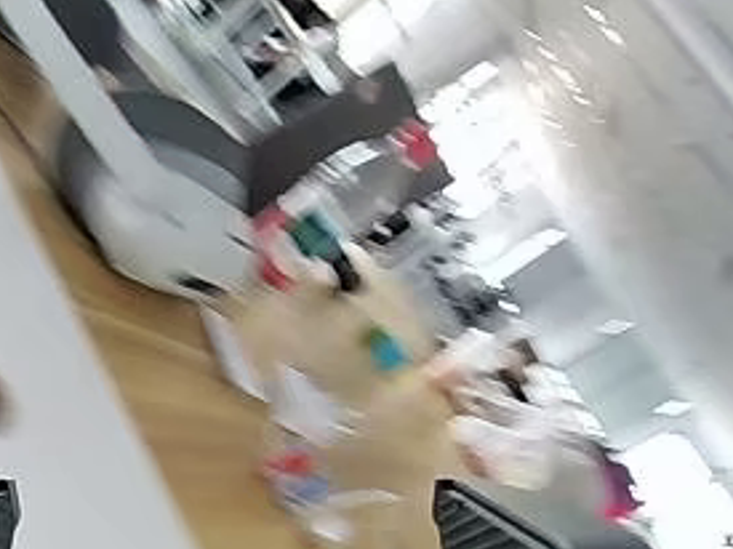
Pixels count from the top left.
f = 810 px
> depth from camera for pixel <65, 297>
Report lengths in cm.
About 46.5 centimeters.
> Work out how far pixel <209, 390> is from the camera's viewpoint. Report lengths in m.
About 0.570 meters.
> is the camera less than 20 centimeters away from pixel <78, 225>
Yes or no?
No.
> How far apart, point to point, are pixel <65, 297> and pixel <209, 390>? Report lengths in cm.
About 14.2 centimeters.
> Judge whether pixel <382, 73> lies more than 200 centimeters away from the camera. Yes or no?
No.
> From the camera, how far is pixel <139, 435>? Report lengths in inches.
About 17.2 inches.
